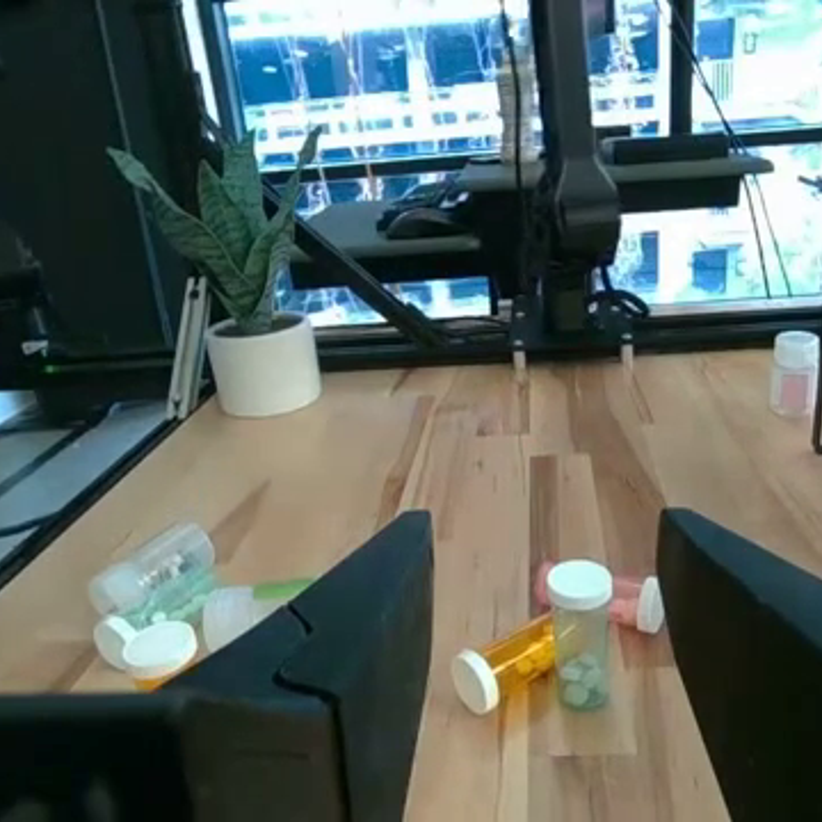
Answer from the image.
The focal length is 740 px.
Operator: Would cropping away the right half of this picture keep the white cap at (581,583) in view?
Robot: no
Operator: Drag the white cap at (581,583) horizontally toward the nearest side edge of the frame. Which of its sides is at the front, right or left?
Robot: right
